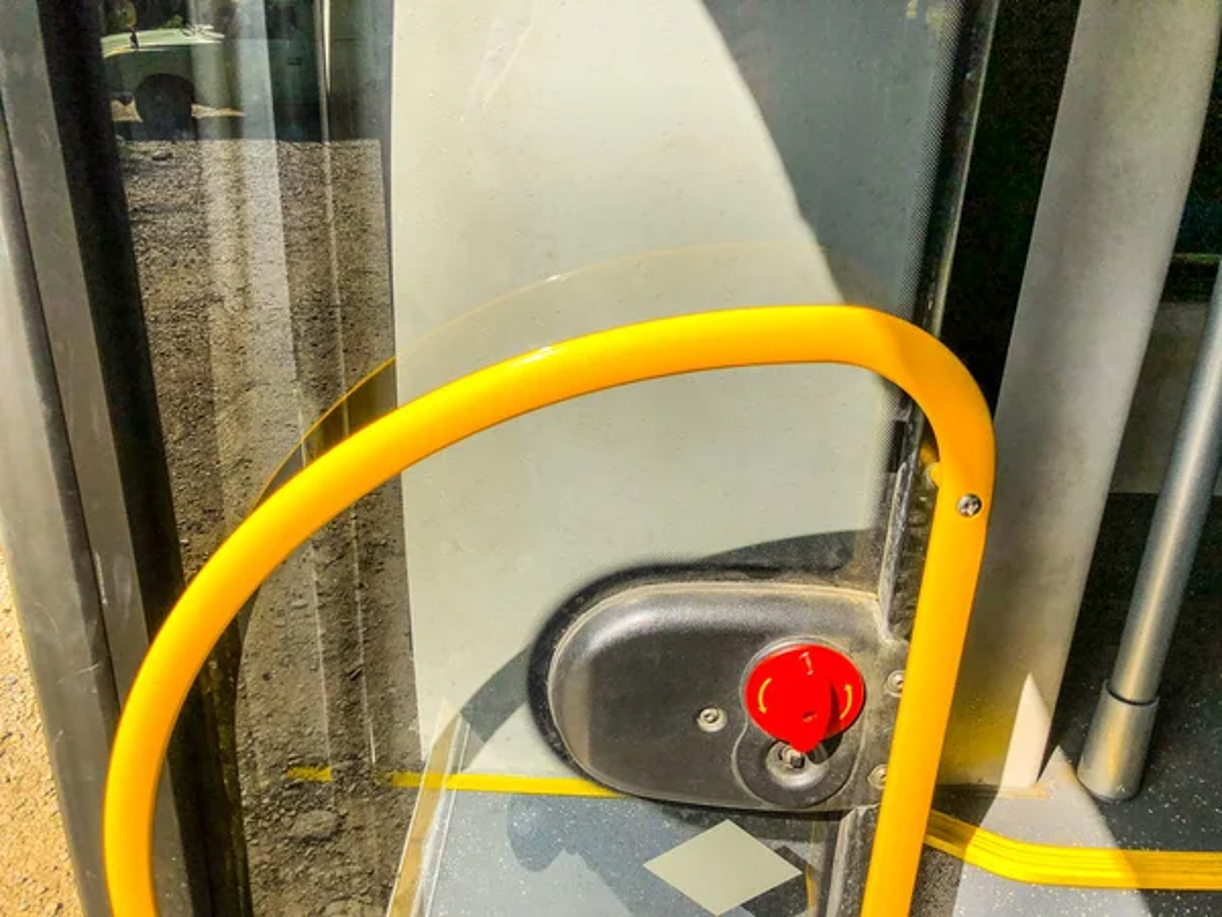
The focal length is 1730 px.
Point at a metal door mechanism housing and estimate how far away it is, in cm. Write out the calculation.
Pixel: (691, 689)
Edge pixels: (532, 669), (895, 706)
Span in pixels = sqrt((895 - 532)^2 + (706 - 669)^2) = 365 px
True span: about 12.9 cm
Distance = focal length * true span / span in pixels = 1730 * 12.9 / 365 = 61.1 cm
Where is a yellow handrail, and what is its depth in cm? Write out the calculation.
Pixel: (544, 392)
Edge pixels: (153, 642), (990, 459)
Span in pixels = sqrt((990 - 153)^2 + (642 - 459)^2) = 857 px
True span: about 26.6 cm
Distance = focal length * true span / span in pixels = 1730 * 26.6 / 857 = 53.7 cm
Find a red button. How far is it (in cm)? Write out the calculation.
Pixel: (805, 695)
Edge pixels: (746, 697), (864, 691)
Span in pixels = sqrt((864 - 746)^2 + (697 - 691)^2) = 118 px
True span: about 4.0 cm
Distance = focal length * true span / span in pixels = 1730 * 4.0 / 118 = 58.6 cm
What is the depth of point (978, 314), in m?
0.628
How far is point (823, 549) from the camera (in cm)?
60.9
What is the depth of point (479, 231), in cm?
58.4
